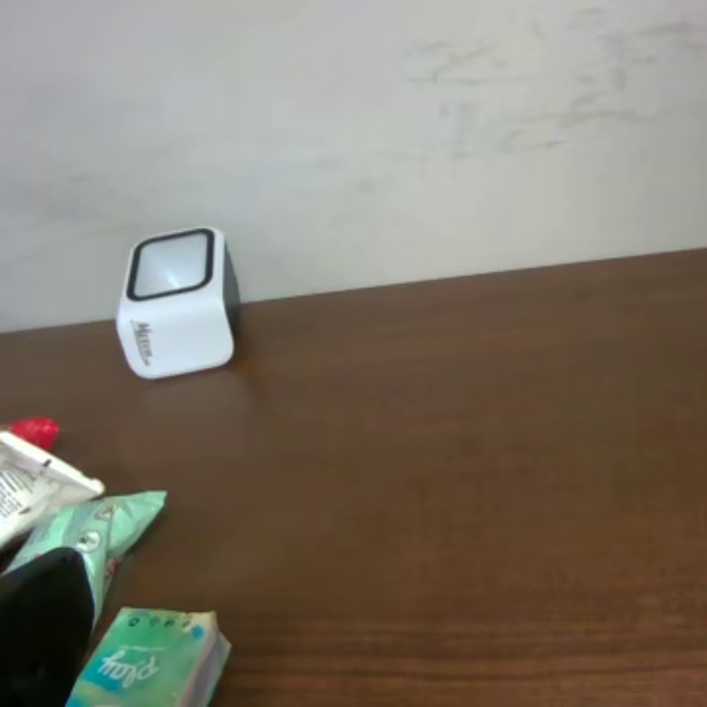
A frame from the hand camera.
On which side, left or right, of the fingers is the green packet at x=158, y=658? Left.
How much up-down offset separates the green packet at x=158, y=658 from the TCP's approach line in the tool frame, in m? 0.154 meters down.
